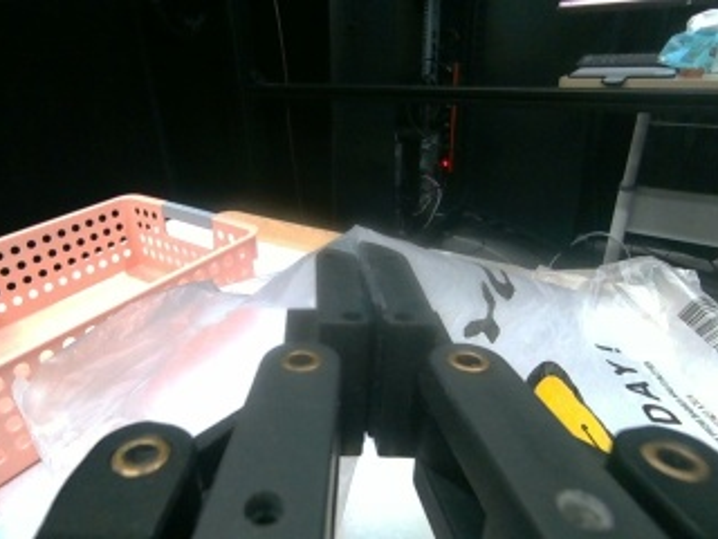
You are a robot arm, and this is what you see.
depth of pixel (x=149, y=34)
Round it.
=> 119 centimetres.
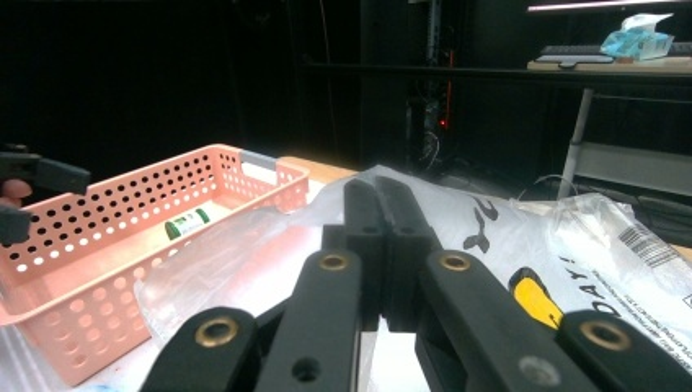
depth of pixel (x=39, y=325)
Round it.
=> 24 centimetres.
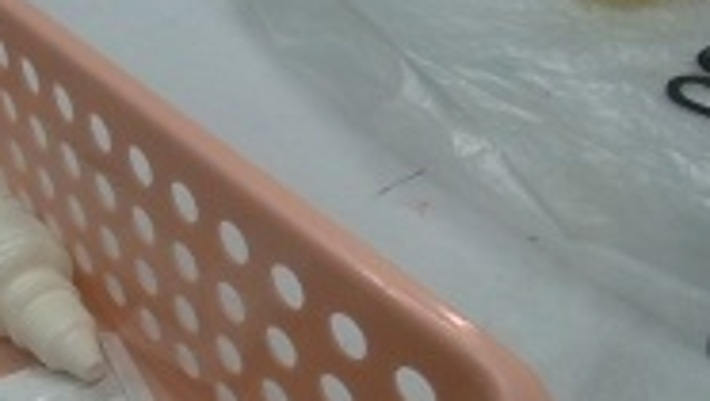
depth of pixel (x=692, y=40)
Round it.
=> 37 centimetres.
